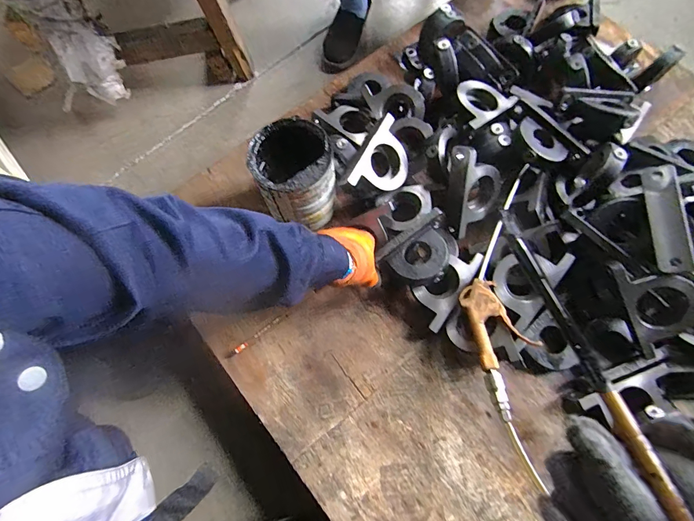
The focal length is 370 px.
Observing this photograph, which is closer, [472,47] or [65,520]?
[65,520]

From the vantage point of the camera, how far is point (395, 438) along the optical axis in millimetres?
558

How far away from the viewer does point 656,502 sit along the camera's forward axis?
13.4cm

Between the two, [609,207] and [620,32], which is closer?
[609,207]

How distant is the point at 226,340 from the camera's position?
23.29 inches

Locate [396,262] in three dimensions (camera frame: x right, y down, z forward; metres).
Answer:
(0.079, 0.003, 0.586)

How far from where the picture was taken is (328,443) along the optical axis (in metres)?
0.557

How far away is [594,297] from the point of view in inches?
21.95

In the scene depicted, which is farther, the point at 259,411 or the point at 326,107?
the point at 326,107

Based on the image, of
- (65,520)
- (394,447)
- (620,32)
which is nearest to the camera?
(65,520)

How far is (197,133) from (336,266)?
25.74 inches

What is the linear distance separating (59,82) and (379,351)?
1.073 m

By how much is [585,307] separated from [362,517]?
454 millimetres

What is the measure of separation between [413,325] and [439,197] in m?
0.229

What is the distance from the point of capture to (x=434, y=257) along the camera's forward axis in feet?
1.871

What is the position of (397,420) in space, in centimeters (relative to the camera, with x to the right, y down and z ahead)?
(7.7, 24.8, 56.8)

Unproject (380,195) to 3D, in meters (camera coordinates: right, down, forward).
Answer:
(0.059, -0.114, 0.640)

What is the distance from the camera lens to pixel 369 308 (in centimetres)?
62.5

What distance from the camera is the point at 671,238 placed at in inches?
21.35

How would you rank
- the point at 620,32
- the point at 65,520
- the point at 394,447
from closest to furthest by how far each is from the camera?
the point at 65,520 < the point at 394,447 < the point at 620,32

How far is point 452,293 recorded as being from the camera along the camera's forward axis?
1.939 ft

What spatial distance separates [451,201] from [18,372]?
1.968ft

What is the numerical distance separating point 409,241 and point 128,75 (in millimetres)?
817
